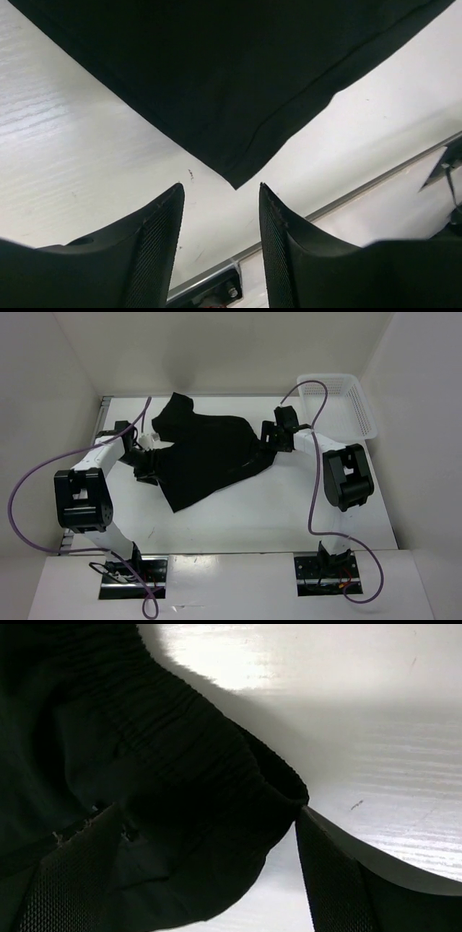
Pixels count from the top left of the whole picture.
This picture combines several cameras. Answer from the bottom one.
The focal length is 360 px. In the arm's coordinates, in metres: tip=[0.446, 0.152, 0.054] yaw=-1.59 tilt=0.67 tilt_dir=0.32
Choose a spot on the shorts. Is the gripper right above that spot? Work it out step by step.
Shorts: pixel (57, 732)
Spot straight below the gripper: (217, 801)
Gap right in the picture: about -0.077 m
Gap up in the picture: about 0.029 m
Picture right, in the arm's axes = (cos(yaw), sin(yaw)) = (cos(-1.59), sin(-1.59)) = (-0.019, -1.000)
Picture up, in the arm's axes = (-sin(yaw), cos(yaw)) = (1.000, -0.019)
Move = gap right * picture right + gap up * picture up = -0.077 * (-0.019, -1.000) + 0.029 * (1.000, -0.019) = (0.030, 0.076) m
Target = tip + move = (0.446, 0.152) + (0.030, 0.076) = (0.476, 0.228) m
Length of the move = sqrt(0.030^2 + 0.076^2) = 0.082 m
Lined up (within 0.02 m)? 0.082 >= 0.02, so no
